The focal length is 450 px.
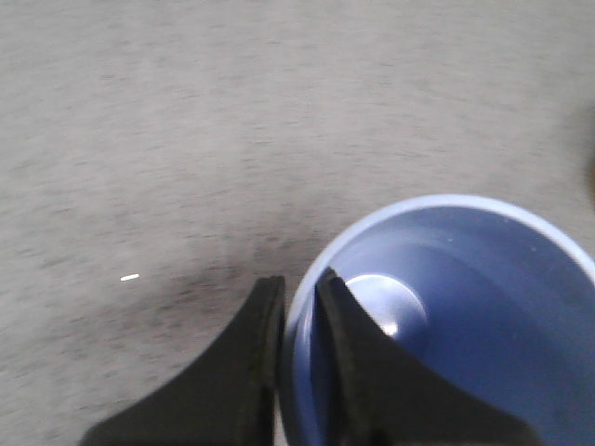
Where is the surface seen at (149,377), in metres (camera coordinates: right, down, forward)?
(-0.081, 0.095, 0.249)

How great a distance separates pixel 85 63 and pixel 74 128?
0.049 metres

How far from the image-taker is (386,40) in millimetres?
348

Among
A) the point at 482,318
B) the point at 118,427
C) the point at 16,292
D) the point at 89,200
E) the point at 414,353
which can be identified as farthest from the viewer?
the point at 89,200

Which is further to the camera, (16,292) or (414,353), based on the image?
(16,292)

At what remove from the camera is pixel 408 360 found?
0.078 m

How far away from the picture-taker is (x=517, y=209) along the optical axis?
12.7 cm

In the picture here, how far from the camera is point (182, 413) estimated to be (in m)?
0.062

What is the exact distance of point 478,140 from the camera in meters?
0.328

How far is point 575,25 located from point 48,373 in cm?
45.3

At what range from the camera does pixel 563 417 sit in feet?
0.419

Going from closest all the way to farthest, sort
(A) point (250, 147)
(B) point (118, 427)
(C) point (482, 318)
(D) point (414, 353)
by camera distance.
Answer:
(B) point (118, 427) → (C) point (482, 318) → (D) point (414, 353) → (A) point (250, 147)

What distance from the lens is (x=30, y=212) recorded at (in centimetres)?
27.0

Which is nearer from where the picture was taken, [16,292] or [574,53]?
[16,292]

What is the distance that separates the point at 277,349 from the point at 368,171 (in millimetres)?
219

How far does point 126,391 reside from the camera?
0.245 m

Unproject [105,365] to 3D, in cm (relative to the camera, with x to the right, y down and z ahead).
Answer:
(-10.4, 8.8, 24.8)

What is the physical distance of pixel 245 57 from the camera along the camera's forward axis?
0.326 meters

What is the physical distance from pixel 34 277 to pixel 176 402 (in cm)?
23.3

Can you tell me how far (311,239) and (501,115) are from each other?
174 mm

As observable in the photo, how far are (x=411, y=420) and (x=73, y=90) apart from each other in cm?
30.6

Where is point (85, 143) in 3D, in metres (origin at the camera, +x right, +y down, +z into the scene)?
(-0.133, -0.037, 0.288)
